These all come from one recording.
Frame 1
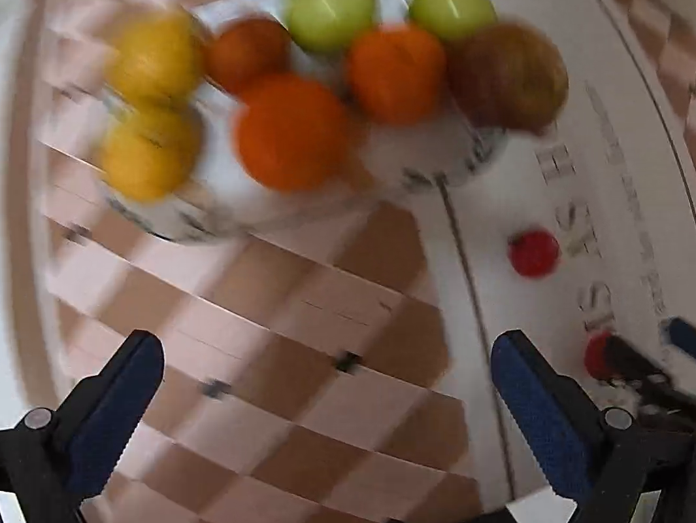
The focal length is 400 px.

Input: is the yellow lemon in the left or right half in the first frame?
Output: left
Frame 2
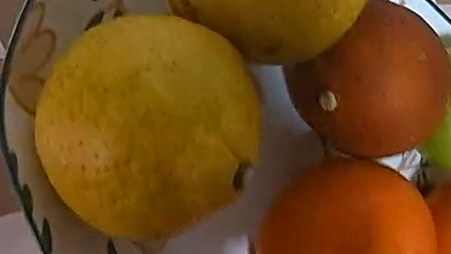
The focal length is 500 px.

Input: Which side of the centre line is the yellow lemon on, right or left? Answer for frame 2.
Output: left
